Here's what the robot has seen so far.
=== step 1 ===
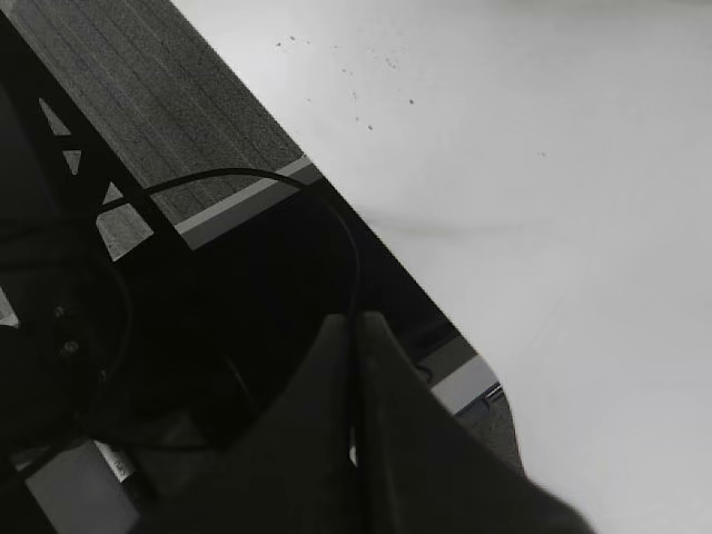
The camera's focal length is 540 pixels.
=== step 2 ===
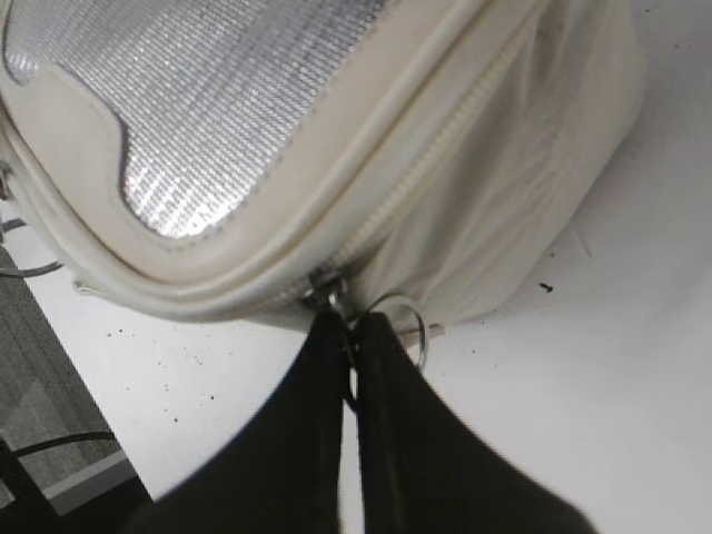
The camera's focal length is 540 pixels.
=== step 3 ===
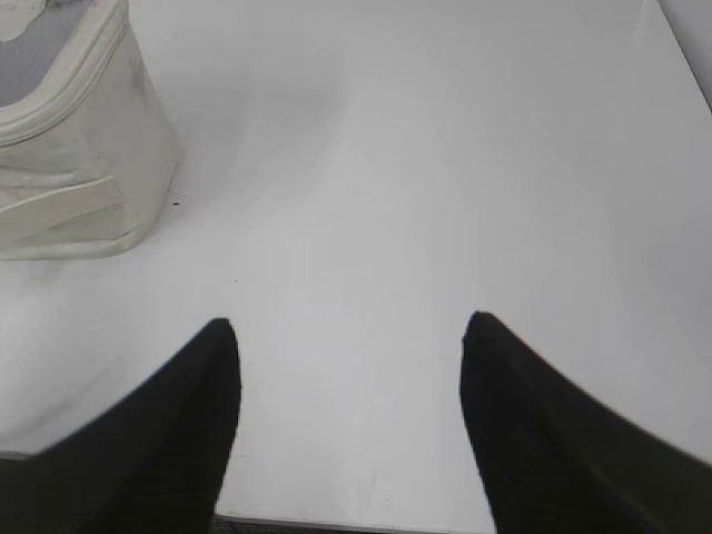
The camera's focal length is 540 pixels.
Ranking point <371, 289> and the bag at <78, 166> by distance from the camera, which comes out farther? Point <371, 289> sits farther back.
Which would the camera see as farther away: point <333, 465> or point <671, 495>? Point <333, 465>.
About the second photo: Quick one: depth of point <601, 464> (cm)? Its depth is about 18.4 centimetres.
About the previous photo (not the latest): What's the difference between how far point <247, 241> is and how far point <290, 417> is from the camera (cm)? Point <247, 241> is 2.6 centimetres farther back.
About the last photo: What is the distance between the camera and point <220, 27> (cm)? Roughly 55.0 centimetres.
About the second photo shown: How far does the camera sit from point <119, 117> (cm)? The depth is 13.4 centimetres.
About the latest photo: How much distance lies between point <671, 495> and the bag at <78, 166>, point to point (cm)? My estimate is 33.3 centimetres.
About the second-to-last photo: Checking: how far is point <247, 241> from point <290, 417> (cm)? It's about 3.8 centimetres.
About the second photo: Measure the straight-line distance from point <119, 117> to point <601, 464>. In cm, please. Somewhere around 18.1 centimetres.
